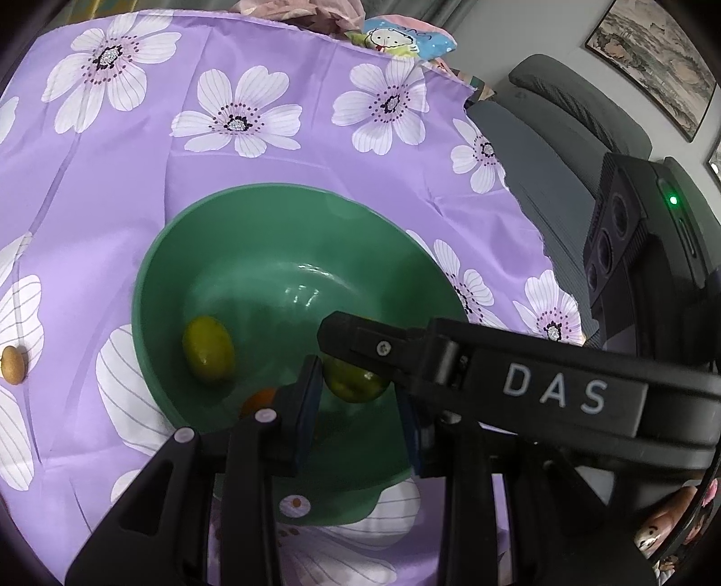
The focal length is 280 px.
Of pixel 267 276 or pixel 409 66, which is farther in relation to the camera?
pixel 409 66

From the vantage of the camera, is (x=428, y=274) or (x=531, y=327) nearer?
(x=428, y=274)

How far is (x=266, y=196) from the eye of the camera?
0.186 metres

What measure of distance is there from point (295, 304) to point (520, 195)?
575 mm

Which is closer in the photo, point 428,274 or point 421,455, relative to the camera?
point 421,455

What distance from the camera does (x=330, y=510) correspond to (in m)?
0.082

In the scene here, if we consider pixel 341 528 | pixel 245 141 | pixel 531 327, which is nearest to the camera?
pixel 341 528

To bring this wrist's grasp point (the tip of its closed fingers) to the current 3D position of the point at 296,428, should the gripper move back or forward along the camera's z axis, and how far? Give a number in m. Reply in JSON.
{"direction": "back", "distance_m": 0.059}

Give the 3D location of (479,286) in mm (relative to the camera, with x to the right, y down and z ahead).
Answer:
(195, -14, 431)

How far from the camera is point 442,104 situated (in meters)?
0.532

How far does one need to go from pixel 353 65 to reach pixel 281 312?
0.518 meters

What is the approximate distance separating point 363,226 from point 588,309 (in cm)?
57.2

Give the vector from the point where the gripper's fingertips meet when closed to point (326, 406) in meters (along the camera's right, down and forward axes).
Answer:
(-0.023, 0.040, 0.042)

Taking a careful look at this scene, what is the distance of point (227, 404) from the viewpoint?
14.5cm

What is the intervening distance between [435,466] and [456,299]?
0.147m

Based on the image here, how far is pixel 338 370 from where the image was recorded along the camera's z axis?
4.50 inches

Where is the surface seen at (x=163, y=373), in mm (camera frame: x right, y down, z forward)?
(-91, 36, 99)

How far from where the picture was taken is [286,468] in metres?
0.062

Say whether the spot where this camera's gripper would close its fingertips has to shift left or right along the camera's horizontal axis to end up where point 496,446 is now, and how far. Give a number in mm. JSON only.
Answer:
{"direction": "right", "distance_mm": 39}

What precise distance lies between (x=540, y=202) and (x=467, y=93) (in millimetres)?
348

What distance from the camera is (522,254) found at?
0.492 metres

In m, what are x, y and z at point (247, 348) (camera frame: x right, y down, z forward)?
(-0.080, 0.037, 0.180)

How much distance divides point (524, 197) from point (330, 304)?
1.807 ft

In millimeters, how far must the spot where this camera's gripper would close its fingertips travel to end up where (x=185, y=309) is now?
123

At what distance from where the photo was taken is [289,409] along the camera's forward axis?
78 mm

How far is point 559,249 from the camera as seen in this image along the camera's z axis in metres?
0.494

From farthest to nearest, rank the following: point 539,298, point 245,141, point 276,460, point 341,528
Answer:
point 539,298, point 245,141, point 341,528, point 276,460
